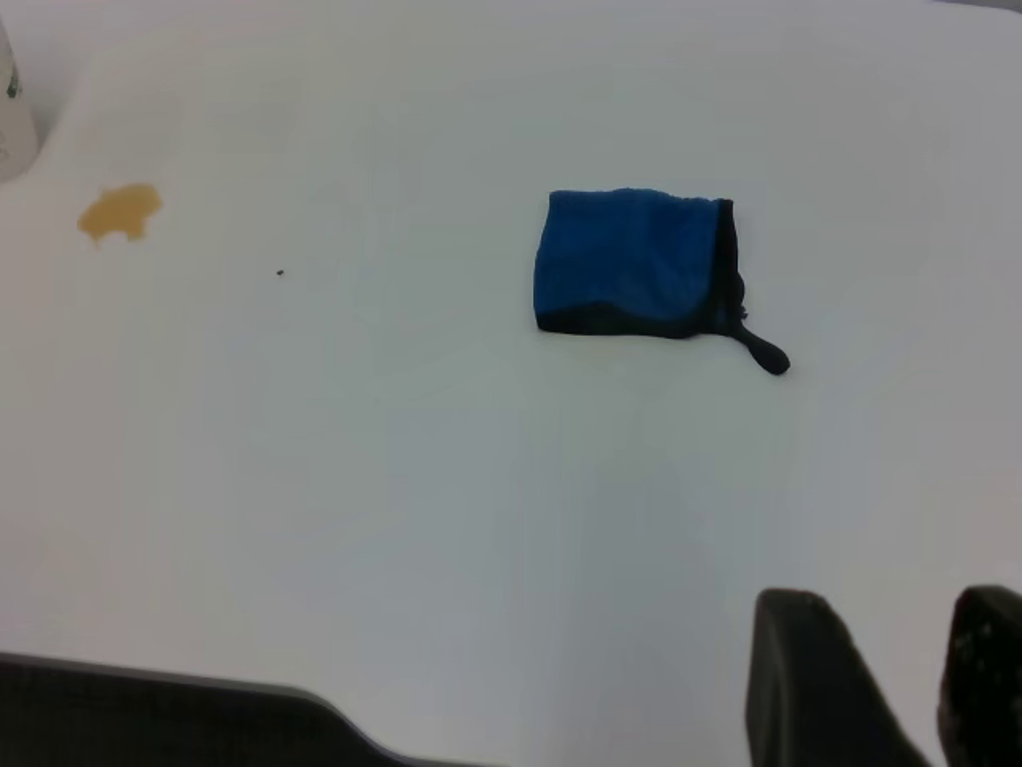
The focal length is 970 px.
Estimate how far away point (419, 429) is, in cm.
54.0
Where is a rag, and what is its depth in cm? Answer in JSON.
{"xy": [642, 267], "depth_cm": 58.6}
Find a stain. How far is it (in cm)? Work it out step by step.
Position in the image: (120, 213)
Opposite edges: (79, 215), (157, 209)
Apparent size = √((157 − 79)² + (215 − 209)²) = 78 px
Physical size ≈ 4.8 cm
Depth = focal length × physical size / apparent size = 970 × 4.8 / 78 = 59.7 cm
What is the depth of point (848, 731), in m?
0.091
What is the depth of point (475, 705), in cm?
46.1
